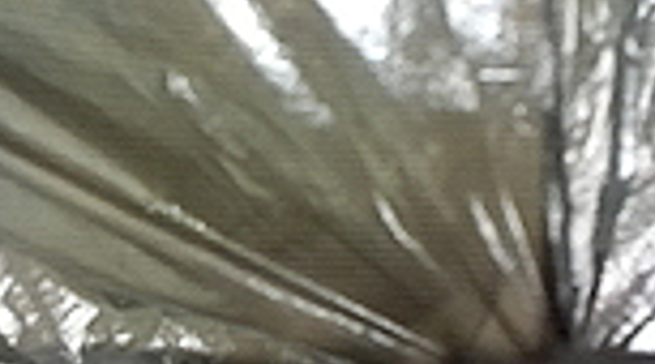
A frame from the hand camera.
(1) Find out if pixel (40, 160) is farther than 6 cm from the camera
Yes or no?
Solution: Yes.
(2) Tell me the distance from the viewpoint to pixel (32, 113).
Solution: Approximately 13.1 cm.
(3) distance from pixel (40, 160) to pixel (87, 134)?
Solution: Approximately 1.9 cm.
